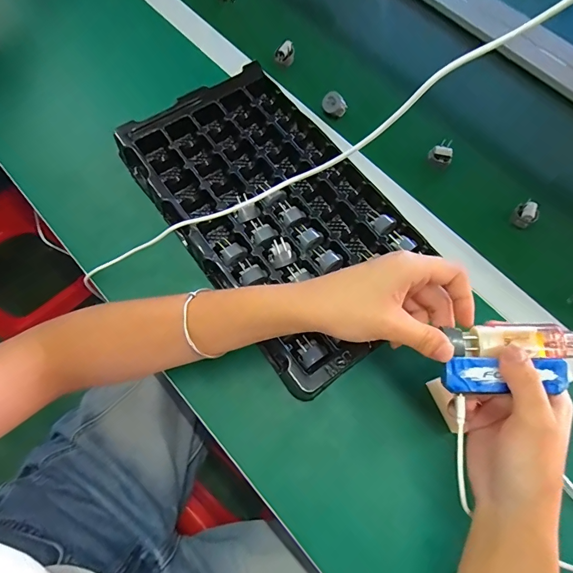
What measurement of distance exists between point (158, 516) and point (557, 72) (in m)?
0.872

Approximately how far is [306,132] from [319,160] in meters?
0.038

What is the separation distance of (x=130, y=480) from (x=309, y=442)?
0.799 ft

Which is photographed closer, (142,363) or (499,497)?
(499,497)

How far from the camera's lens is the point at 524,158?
67.1 cm

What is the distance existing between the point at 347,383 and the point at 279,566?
10.39 inches

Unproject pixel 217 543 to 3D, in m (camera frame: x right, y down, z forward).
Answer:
(-0.086, 0.321, 0.471)

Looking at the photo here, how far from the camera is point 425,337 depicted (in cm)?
27.2

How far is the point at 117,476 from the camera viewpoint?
1.447 feet

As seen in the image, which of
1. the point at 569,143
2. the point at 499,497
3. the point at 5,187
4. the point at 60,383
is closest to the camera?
the point at 499,497

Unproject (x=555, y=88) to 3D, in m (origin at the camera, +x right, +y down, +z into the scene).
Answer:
(0.450, -0.331, 0.631)

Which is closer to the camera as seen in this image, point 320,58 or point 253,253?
point 253,253

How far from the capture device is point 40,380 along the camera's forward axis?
0.994 ft

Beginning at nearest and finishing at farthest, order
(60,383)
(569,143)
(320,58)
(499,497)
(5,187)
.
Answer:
(499,497)
(60,383)
(569,143)
(5,187)
(320,58)

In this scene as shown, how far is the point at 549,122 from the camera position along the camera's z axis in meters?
0.644

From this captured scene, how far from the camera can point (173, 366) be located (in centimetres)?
33.6

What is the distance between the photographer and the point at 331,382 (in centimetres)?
36.9

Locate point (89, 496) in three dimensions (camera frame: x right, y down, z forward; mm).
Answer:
(-223, 238, 428)

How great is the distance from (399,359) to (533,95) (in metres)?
0.565

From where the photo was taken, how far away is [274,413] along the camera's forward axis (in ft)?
1.165

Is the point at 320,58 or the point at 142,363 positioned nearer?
the point at 142,363

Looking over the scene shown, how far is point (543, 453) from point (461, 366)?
0.069 meters

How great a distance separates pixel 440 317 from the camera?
300 millimetres
